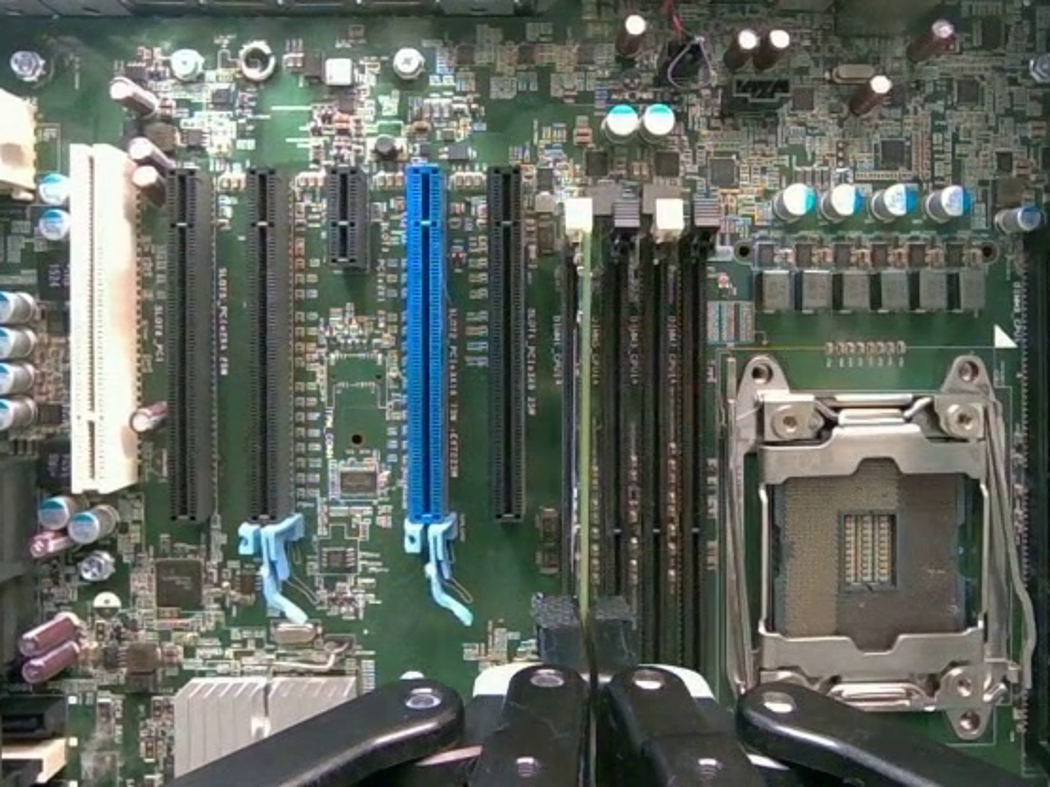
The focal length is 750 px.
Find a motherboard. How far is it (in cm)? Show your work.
Pixel: (477, 318)
Edges: (4, 387), (1025, 376)
Apparent size = √((1025 - 4)² + (387 - 376)²) = 1021 px
True size ≈ 26.9 cm
Depth = focal length × true size / apparent size = 750 × 26.9 / 1021 = 19.8 cm
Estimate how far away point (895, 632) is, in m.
0.196
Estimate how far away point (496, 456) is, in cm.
19.2
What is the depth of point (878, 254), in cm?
19.9
